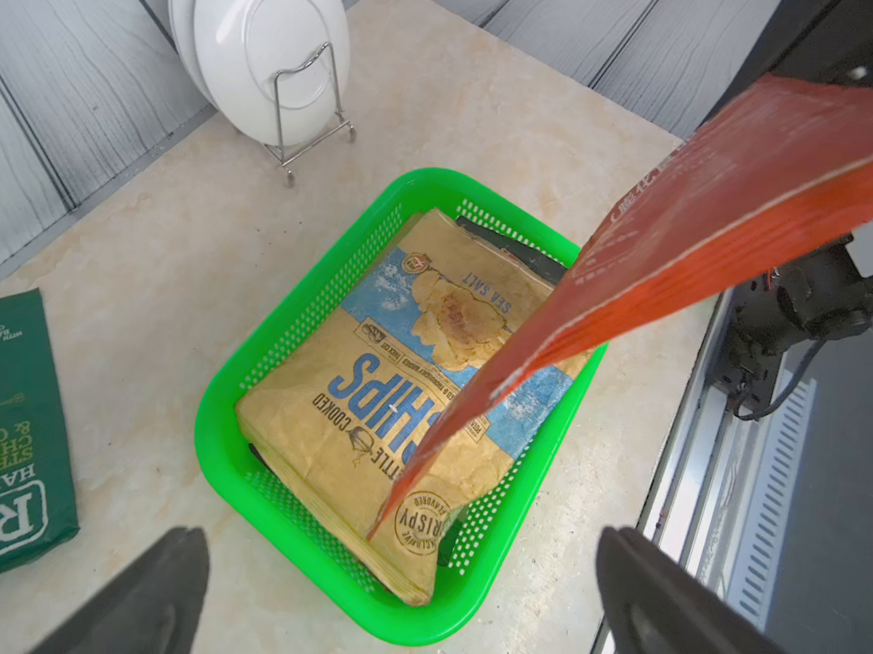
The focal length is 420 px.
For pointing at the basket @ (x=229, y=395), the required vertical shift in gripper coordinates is down.
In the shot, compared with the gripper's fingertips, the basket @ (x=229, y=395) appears higher.
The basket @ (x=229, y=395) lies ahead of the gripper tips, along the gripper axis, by 22.0 cm.
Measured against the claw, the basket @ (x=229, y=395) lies left.
